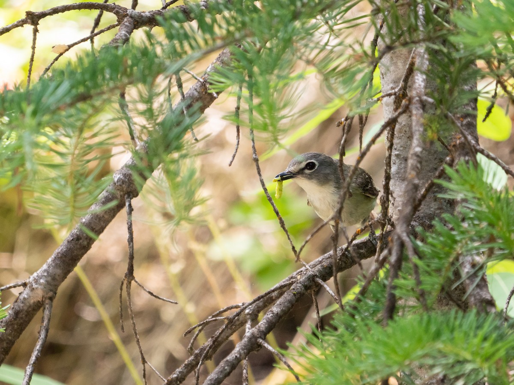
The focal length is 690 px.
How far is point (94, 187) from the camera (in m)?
0.225
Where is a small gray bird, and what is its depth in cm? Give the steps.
Location: (330, 187)
Edges: (289, 162), (372, 210)
Size in pixels = √((372 - 289)² + (210 - 162)²) = 96 px
True size ≈ 6.0 cm
Depth = focal length · true size / size in pixels = 690 · 6.0 / 96 = 43.1 cm
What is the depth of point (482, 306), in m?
0.230
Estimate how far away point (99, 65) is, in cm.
22.0
